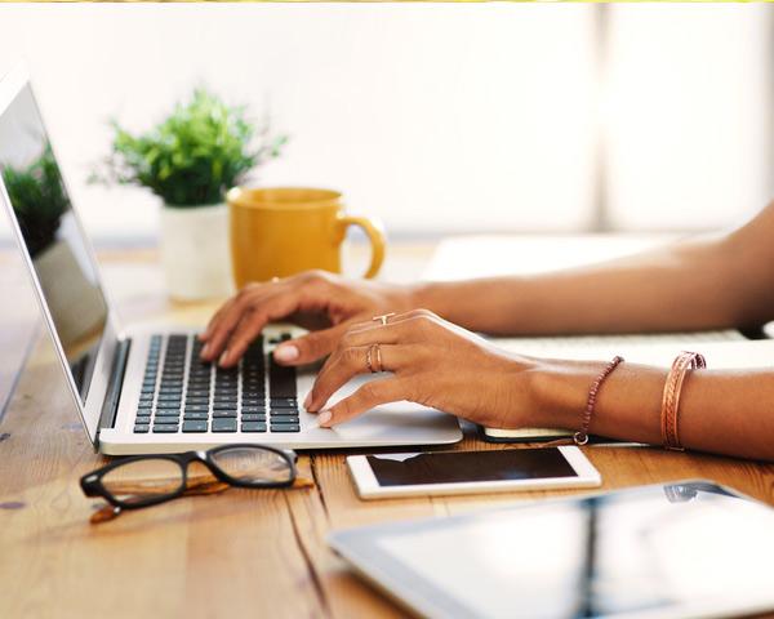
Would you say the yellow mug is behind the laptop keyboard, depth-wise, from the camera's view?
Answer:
yes
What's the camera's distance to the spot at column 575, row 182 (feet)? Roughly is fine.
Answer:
It's roughly 7 feet from the lens.
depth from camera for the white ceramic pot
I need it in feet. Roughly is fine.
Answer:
It's 5 feet away.
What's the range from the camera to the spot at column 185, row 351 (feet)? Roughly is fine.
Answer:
It's about 5 feet away.
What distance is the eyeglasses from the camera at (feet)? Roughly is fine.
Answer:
Maybe 4 feet.
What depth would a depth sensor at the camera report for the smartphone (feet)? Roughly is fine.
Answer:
It's about 4 feet away.
